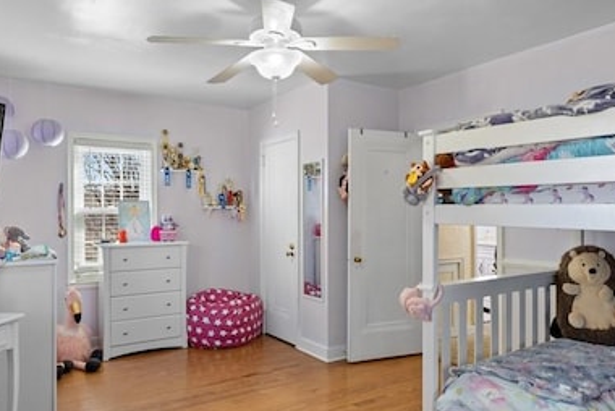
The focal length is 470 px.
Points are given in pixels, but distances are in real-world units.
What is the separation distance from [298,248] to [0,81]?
121 inches

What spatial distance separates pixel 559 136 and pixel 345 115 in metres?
2.60

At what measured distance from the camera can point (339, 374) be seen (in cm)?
375

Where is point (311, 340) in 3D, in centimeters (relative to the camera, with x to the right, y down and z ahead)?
(4, 127, 435)

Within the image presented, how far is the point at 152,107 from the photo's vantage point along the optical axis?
494 centimetres

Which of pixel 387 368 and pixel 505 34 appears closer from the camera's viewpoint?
pixel 505 34

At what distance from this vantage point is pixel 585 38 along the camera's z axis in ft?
10.5

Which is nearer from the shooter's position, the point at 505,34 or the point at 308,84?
the point at 505,34

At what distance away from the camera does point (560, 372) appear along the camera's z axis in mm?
2054

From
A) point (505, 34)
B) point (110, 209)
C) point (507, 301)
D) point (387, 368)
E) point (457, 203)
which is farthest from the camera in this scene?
point (110, 209)

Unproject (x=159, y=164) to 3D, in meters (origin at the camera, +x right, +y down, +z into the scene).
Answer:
(-1.57, -0.44, 4.96)

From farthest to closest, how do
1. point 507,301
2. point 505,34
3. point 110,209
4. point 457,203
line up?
1. point 110,209
2. point 505,34
3. point 507,301
4. point 457,203

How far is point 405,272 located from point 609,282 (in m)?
1.83

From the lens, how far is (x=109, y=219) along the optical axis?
475 cm

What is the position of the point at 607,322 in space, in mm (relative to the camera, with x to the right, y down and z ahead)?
(1635, 641, 2544)

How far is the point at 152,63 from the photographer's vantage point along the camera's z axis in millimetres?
3806

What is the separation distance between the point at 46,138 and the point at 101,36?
1222mm

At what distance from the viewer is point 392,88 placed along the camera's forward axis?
4.56 meters

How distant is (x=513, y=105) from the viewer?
3665 millimetres

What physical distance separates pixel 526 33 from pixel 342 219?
2046mm

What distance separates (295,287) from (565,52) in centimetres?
300

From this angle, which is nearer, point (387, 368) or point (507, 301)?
point (507, 301)

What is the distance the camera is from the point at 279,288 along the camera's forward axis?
16.1ft
